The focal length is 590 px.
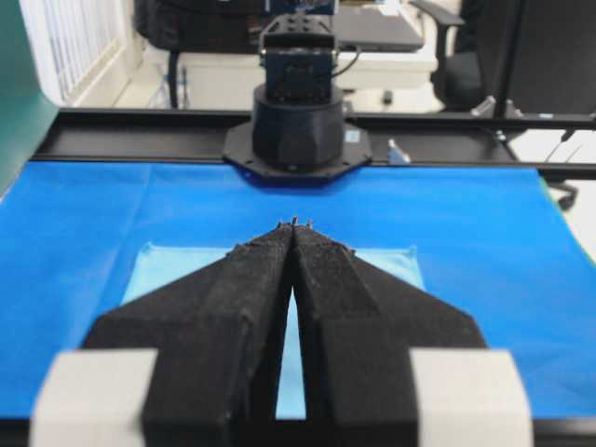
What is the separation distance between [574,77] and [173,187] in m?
1.16

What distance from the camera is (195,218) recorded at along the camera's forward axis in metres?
0.72

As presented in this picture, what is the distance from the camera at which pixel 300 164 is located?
0.79 metres

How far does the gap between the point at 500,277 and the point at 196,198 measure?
66.7cm

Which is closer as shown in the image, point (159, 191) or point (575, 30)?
point (159, 191)

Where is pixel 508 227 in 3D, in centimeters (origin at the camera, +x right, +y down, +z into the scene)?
(26.2, 1.0, 70.0)

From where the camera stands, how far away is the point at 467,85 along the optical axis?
1.75 metres

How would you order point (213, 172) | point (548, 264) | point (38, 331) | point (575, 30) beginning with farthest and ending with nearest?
1. point (575, 30)
2. point (213, 172)
3. point (548, 264)
4. point (38, 331)

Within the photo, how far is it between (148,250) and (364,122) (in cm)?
85.1

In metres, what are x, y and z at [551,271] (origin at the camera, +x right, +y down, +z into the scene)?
(0.279, 0.055, 0.623)

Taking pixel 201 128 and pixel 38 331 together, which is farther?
pixel 201 128

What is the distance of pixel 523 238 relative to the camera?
68.0 cm

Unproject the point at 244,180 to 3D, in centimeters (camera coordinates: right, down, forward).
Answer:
(-5.8, -5.4, 80.6)

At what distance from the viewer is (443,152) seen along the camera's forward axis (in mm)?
881

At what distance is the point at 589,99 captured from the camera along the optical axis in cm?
150.6

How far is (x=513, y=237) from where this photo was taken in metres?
0.68

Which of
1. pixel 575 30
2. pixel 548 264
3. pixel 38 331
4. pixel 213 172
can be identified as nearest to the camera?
pixel 38 331

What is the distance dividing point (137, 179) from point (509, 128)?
58.9 centimetres

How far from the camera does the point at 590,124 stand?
37.12 inches

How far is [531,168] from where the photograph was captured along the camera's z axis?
0.83 meters

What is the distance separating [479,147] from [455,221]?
0.768 ft

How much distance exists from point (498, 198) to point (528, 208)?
0.04 metres

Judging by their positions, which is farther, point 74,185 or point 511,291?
point 74,185
